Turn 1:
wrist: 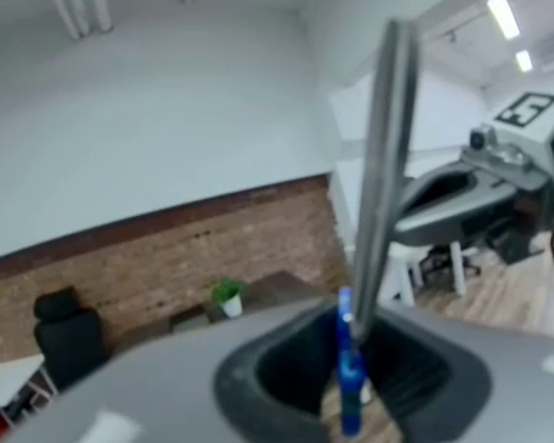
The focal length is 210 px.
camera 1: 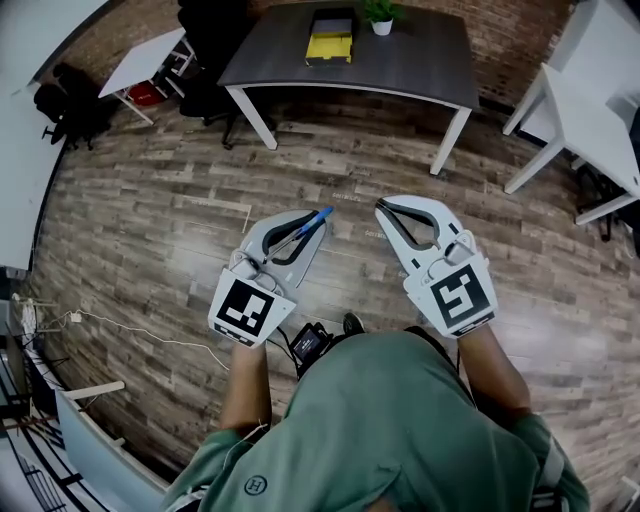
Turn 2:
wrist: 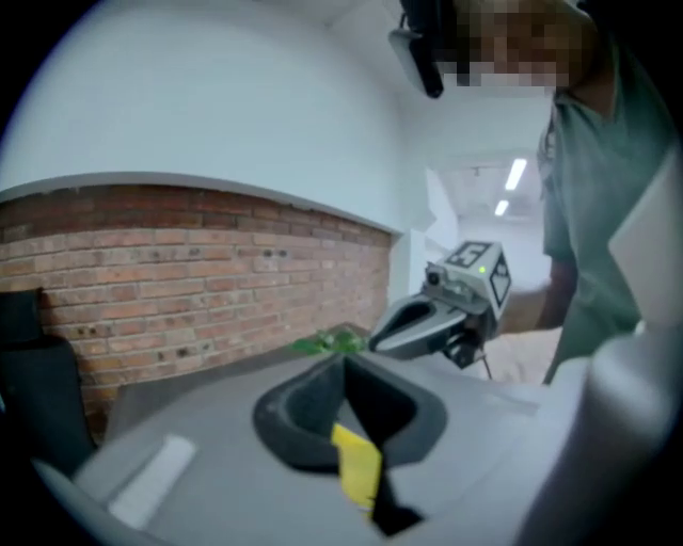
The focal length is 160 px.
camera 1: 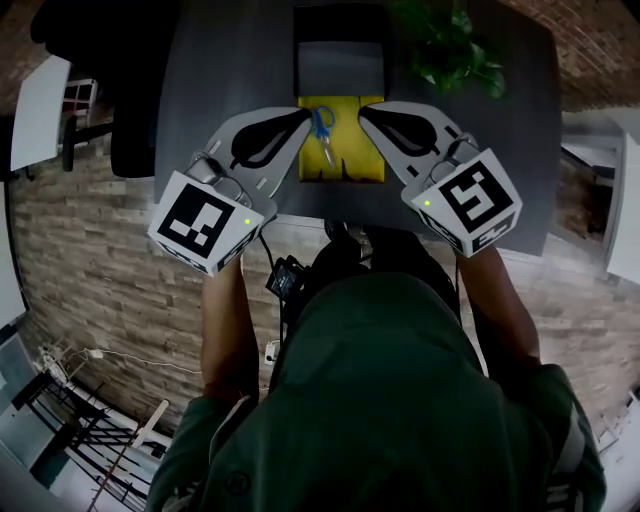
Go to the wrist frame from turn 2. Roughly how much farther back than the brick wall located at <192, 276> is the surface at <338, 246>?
1.6 feet
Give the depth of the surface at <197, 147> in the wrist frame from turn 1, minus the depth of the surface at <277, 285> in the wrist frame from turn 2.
2.2 feet
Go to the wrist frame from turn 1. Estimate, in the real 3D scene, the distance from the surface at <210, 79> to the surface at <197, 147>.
1.7 feet
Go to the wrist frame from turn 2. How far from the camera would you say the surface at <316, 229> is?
2.6 feet
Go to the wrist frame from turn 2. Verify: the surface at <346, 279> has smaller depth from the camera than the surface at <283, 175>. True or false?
False
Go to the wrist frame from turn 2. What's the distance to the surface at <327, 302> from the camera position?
3.0 feet
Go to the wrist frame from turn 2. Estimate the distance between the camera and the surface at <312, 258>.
2.6 feet
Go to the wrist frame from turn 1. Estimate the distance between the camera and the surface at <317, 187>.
5.8 feet
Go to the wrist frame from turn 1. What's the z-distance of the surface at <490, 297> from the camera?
3.9 feet
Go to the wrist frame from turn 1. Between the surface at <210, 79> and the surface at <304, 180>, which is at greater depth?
The surface at <304, 180>
